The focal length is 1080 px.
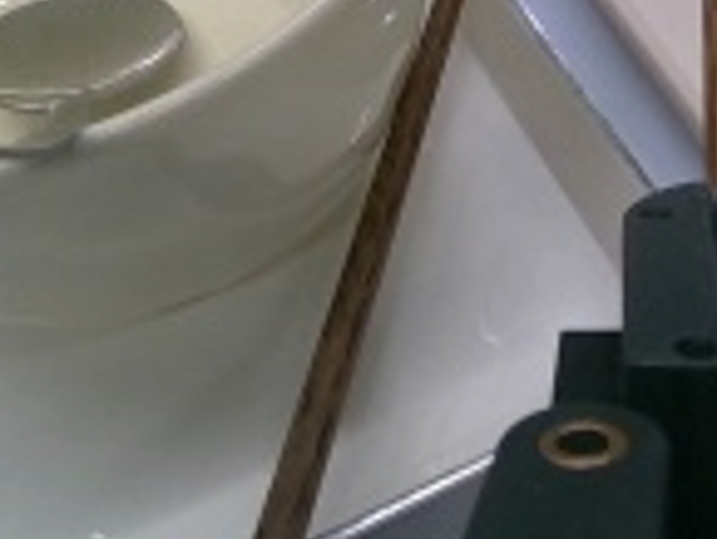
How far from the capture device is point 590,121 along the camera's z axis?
18.2 centimetres

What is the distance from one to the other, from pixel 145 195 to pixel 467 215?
0.070 meters

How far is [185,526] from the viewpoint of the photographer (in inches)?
6.92

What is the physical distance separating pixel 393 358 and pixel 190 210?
0.160 ft

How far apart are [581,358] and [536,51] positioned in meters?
0.122

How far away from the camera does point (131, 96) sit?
0.681 ft

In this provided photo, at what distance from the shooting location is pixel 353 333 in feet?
0.596

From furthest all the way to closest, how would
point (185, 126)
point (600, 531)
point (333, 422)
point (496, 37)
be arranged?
1. point (496, 37)
2. point (333, 422)
3. point (185, 126)
4. point (600, 531)

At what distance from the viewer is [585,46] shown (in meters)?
0.215

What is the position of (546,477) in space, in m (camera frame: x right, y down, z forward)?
(0.012, 0.013, 0.068)

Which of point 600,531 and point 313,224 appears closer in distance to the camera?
point 600,531

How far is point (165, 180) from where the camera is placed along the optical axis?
0.141 m

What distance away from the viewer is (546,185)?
19.6 centimetres

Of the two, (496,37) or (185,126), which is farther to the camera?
(496,37)

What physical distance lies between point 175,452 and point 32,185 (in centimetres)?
6.3

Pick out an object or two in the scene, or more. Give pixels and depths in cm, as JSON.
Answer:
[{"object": "spoon", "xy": [86, 42], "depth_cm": 21.4}]

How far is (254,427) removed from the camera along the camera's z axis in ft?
0.597

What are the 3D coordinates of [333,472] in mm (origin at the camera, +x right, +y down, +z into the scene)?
(-3, 31, 174)
